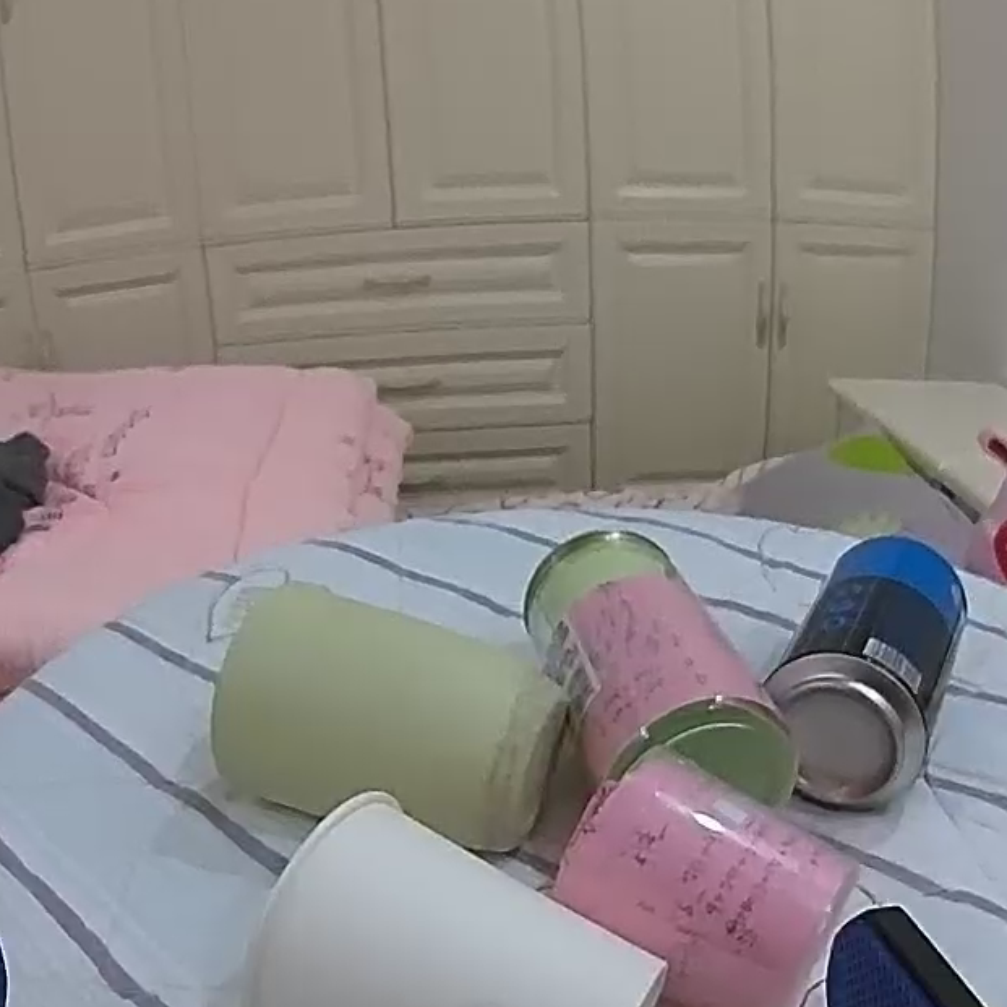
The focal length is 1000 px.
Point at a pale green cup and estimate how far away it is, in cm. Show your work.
Location: (336, 699)
Edge pixels: (220, 671), (548, 775)
Apparent size = sqrt((548 - 220)^2 + (775 - 671)^2) = 344 px
True size ≈ 11.2 cm
Depth = focal length * true size / apparent size = 1000 * 11.2 / 344 = 32.6 cm
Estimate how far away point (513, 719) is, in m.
0.31
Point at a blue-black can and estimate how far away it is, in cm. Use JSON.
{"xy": [858, 685], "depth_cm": 31.1}
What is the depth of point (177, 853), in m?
0.34
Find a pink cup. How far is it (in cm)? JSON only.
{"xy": [678, 868], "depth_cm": 24.1}
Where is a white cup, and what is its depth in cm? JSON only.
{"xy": [399, 955], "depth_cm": 21.9}
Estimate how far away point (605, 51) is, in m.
1.71
